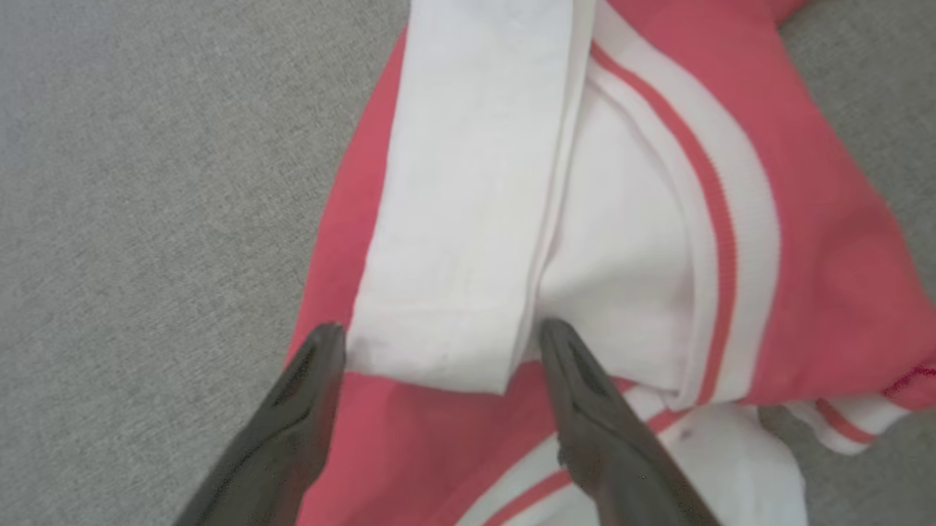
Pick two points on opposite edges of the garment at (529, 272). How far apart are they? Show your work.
Actual size: about 13.3 cm
Opposite edges: (310, 272), (913, 272)
Size in the image = 913 - 310 = 603 px
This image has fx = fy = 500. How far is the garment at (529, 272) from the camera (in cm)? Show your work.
Depth = focal length * actual size / size in the image = 500 * 13.3 / 603 = 11.0 cm
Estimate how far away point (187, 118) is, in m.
0.181
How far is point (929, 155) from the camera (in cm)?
13.7
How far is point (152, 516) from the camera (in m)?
0.143
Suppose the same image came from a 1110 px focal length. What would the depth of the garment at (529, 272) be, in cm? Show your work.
Depth = focal length * actual size / size in the image = 1110 * 13.3 / 603 = 24.5 cm
